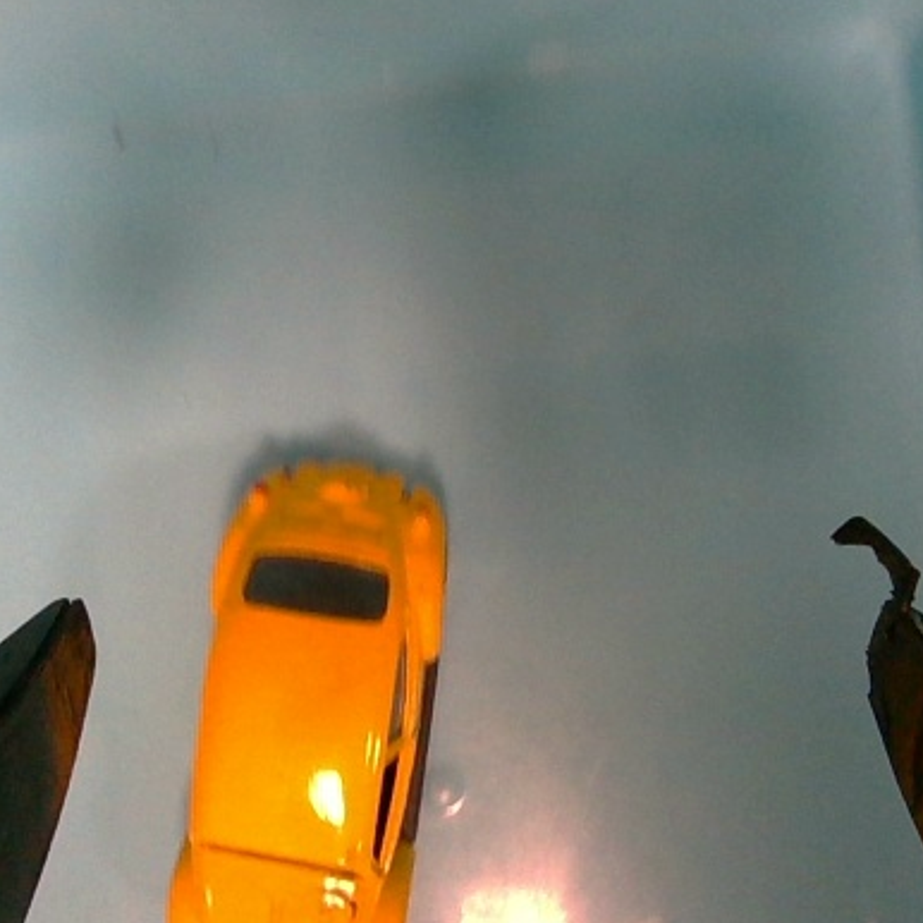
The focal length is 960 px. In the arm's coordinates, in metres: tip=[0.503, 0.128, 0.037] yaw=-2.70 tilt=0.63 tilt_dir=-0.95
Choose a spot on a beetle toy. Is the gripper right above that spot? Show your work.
Beetle toy: pixel (309, 716)
Where the gripper would land: (473, 554)
Offset right in the picture ~ -0.028 m
Offset up in the picture ~ -0.027 m
Picture right, in the arm's axes = (cos(yaw), sin(yaw)) = (cos(-2.70), sin(-2.70)) = (-0.904, -0.427)
Picture up, in the arm's axes = (-sin(yaw), cos(yaw)) = (0.427, -0.904)
Move = offset right * picture right + offset up * picture up = -0.028 * (-0.904, -0.427) + (-0.027) * (0.427, -0.904) = (0.014, 0.036) m
New position = tip + move = (0.503, 0.128) + (0.014, 0.036) = (0.517, 0.164) m
Distance to move = sqrt(0.014**2 + 0.036**2) = 0.039 m
Lined up (within 0.02 m)? 0.039 >= 0.02, so no
